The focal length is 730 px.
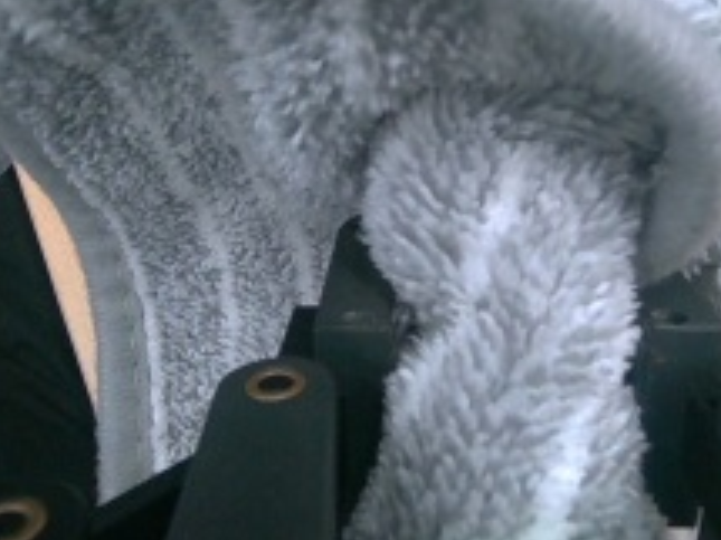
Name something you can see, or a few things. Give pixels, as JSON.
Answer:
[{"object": "grey cloth", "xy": [383, 139]}]

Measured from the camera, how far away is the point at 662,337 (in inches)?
2.95

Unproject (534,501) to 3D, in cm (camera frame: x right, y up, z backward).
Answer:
(1.7, -2.2, -7.0)

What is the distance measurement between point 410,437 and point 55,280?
0.663 feet

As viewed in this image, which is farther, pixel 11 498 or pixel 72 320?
pixel 72 320

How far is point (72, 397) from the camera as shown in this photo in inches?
12.47

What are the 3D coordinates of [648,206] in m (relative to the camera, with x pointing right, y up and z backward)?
(0.033, 0.007, -0.081)

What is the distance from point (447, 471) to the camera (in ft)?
0.237

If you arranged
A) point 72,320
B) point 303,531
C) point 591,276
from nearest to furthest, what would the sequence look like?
point 303,531 < point 591,276 < point 72,320

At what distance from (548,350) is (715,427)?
18mm

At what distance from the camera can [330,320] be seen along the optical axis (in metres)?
0.080

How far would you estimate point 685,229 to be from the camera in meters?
0.080

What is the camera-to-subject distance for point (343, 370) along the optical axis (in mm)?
79

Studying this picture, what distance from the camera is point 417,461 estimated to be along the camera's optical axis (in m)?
0.074

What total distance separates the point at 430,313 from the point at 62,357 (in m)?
0.276

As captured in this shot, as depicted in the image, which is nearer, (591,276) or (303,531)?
(303,531)

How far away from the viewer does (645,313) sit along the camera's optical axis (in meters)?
0.079
